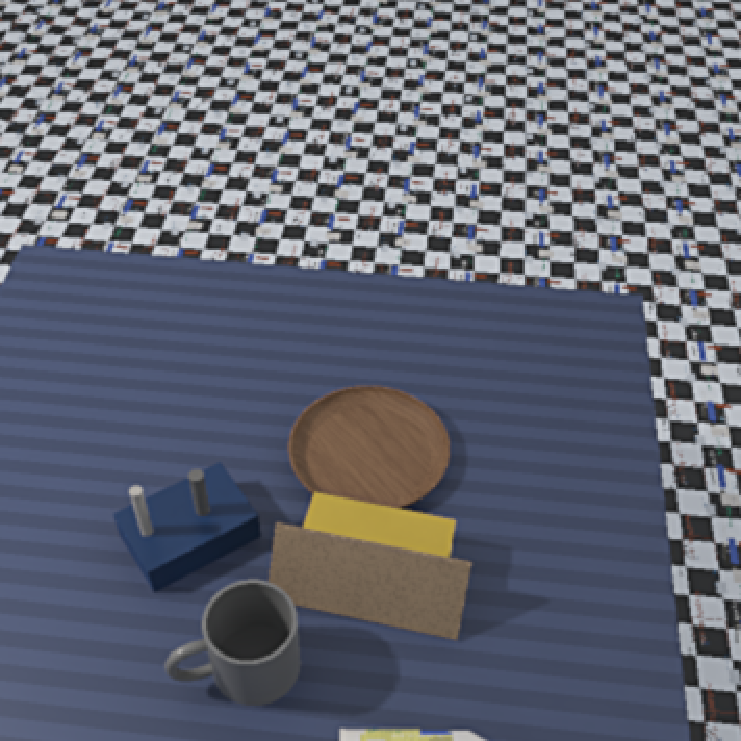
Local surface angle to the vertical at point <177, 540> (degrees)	89
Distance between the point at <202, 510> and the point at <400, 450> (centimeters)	22.0
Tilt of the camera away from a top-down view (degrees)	44
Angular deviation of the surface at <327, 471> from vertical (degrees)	90
